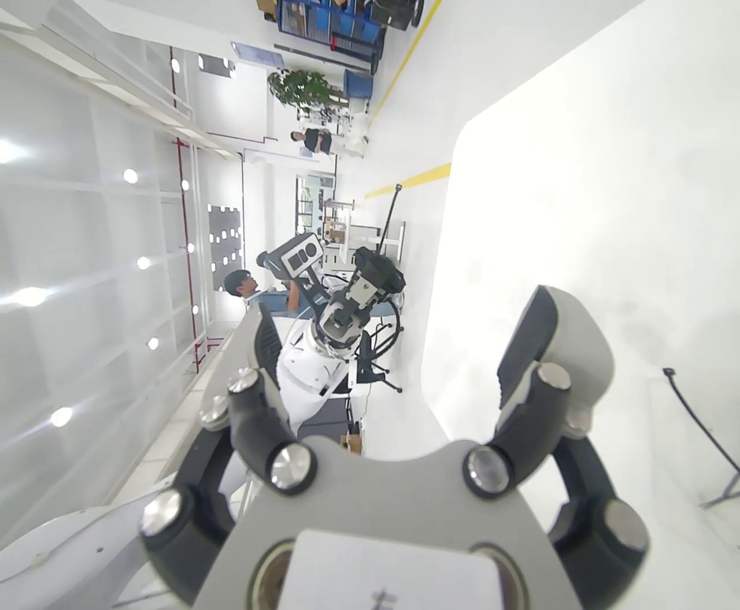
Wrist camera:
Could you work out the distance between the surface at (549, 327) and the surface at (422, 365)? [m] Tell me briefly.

distance from the surface at (549, 327) to the surface at (422, 365) is roughly 0.5 m

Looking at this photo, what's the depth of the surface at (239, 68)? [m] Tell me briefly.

In camera coordinates, the surface at (239, 68) has a depth of 5.4 m.

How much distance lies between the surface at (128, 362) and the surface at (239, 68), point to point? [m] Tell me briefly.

Taking depth into account, the surface at (128, 362) and the surface at (239, 68) are 6.0 m apart.

